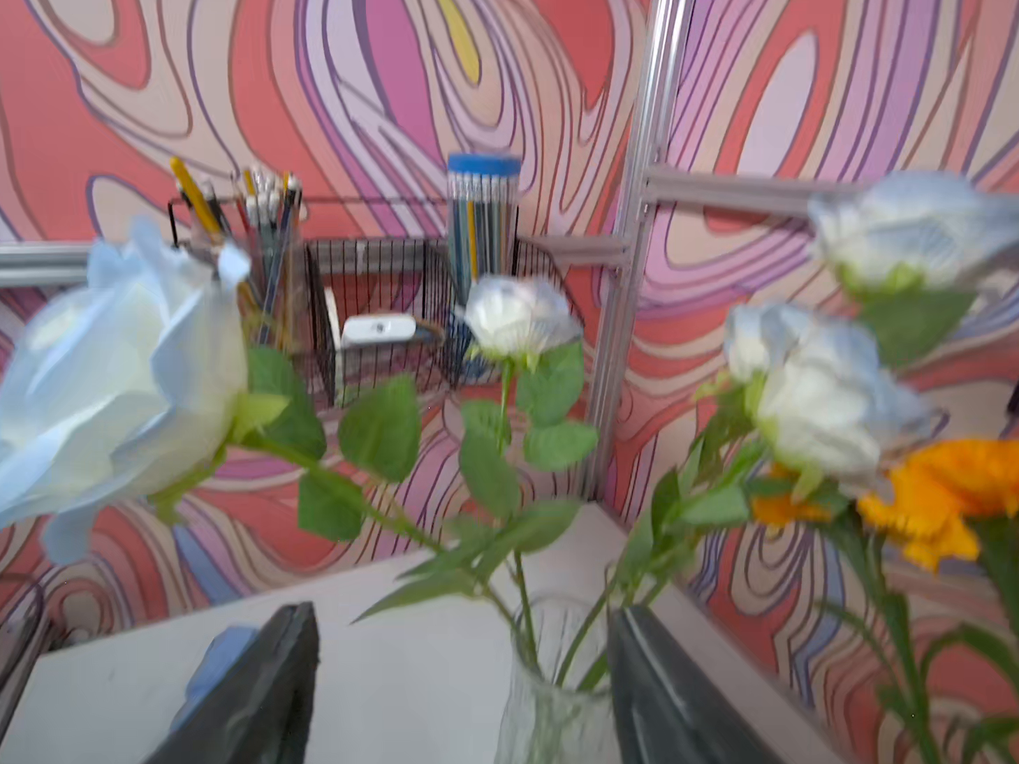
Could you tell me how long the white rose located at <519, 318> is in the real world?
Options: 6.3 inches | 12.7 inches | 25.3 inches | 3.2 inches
3.2 inches
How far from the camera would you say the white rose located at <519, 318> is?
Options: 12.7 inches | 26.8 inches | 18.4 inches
12.7 inches
